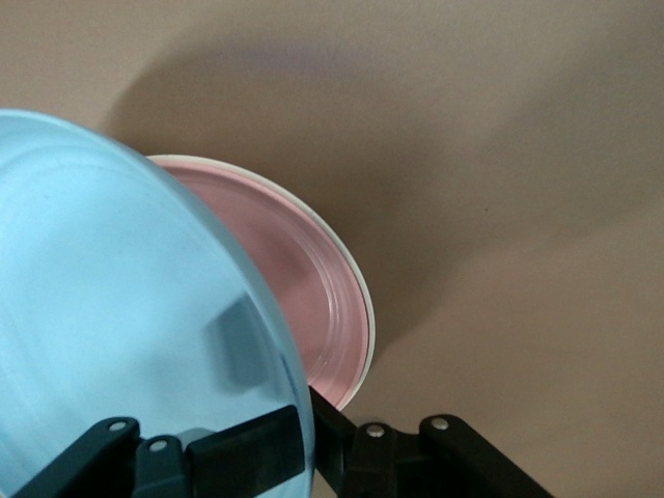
i need the depth for pixel (272, 169)
In cm, please.
Answer: About 21.5 cm.
i need the depth for pixel (359, 248)
In cm, please.
Answer: About 23.1 cm.
i need the depth for pixel (535, 175)
In cm, please.
Answer: About 20.4 cm.
